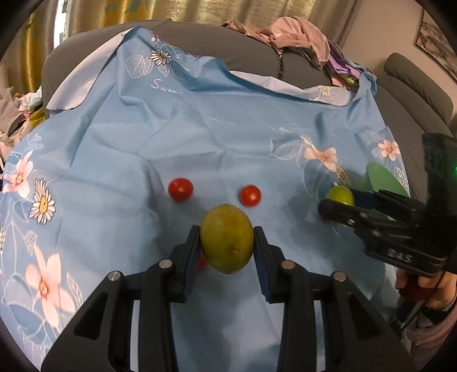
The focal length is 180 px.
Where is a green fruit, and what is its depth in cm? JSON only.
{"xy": [226, 231], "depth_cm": 9.9}
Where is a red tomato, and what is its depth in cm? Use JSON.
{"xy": [180, 189], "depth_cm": 19.5}
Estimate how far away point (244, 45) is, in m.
0.41
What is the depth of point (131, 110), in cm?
28.4
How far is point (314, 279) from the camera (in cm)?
6.9
